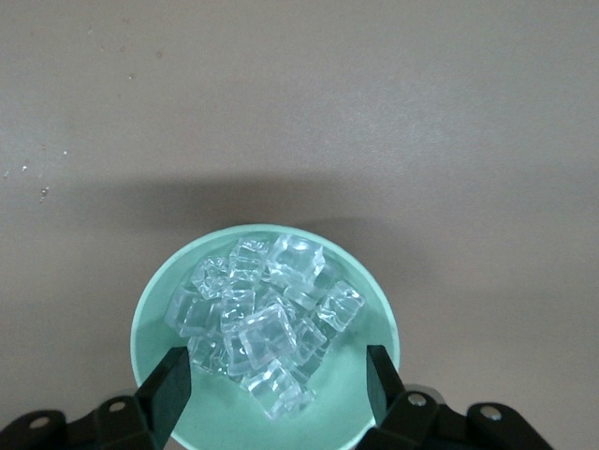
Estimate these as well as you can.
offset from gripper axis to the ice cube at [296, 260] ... right: 0.8 cm; up: 3.8 cm
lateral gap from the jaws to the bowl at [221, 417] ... left: 3.6 cm
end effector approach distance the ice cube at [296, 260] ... 3.4 cm
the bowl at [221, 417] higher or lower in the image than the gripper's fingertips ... lower
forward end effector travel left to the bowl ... 4.3 cm
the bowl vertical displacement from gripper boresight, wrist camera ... down: 5.8 cm
